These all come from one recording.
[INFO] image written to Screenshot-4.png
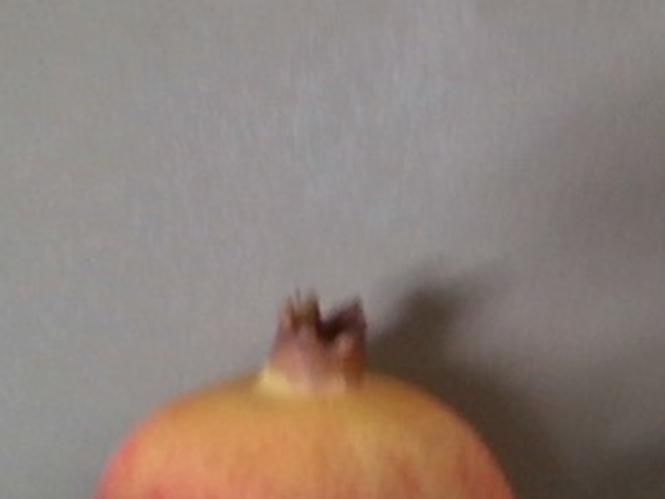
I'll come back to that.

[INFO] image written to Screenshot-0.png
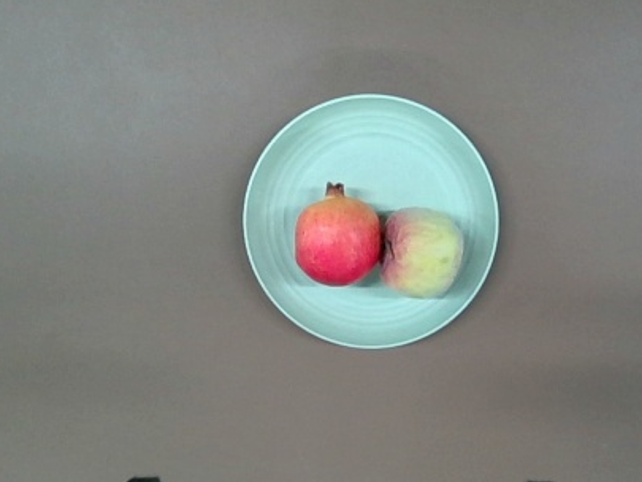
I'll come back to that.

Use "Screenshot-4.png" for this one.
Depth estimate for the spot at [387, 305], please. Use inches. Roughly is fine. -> ~8 inches
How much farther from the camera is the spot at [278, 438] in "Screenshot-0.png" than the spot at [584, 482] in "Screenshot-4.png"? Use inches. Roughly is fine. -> 16 inches
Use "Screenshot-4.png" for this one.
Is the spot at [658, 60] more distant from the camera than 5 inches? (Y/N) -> Y
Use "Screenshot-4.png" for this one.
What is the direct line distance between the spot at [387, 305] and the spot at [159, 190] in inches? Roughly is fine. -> ~2 inches
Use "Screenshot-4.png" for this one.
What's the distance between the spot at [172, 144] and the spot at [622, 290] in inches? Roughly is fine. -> ~4 inches
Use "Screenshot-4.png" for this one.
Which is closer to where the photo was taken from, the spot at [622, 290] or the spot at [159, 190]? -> the spot at [622, 290]
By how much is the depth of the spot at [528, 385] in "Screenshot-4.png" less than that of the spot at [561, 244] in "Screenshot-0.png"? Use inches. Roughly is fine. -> 14 inches
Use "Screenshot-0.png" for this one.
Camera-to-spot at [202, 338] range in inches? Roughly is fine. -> ~24 inches
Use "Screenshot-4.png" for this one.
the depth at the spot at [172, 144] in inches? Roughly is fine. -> ~8 inches
